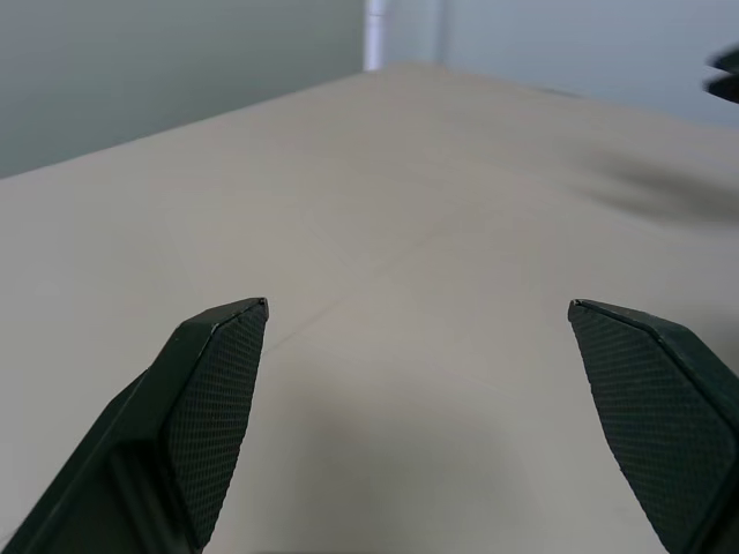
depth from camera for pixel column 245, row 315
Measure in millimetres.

Approximately 88 mm.

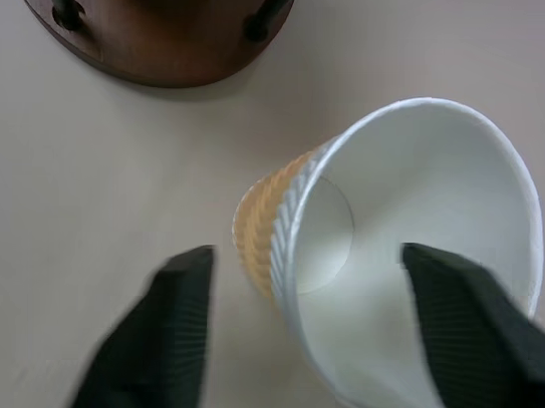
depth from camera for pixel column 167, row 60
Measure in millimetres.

Approximately 159 mm.

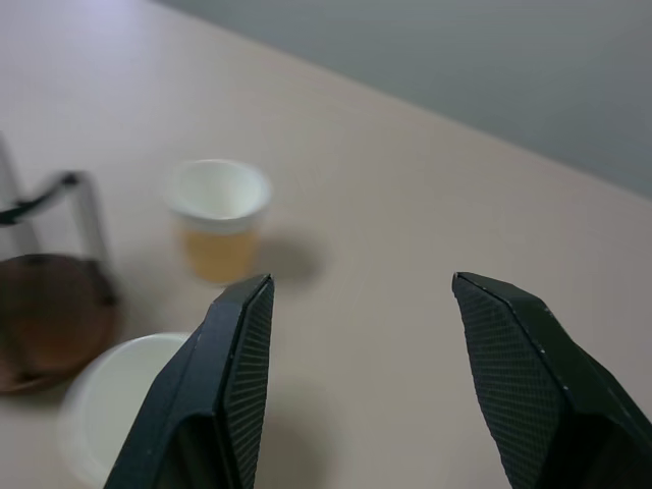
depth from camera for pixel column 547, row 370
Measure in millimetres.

Approximately 63 mm.

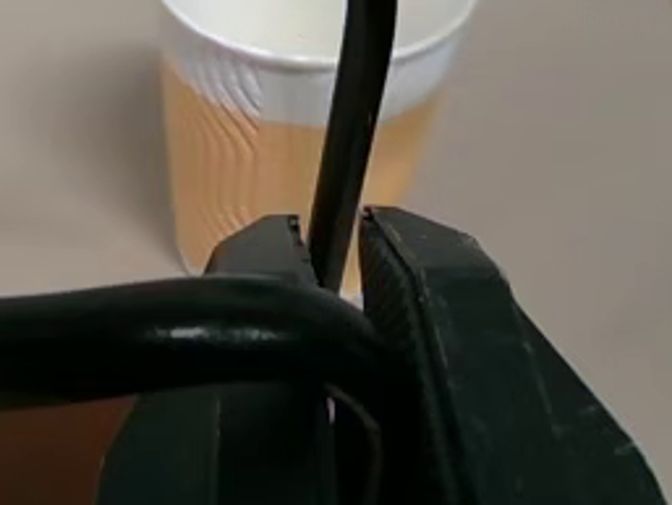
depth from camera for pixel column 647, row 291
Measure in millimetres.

Approximately 290 mm.

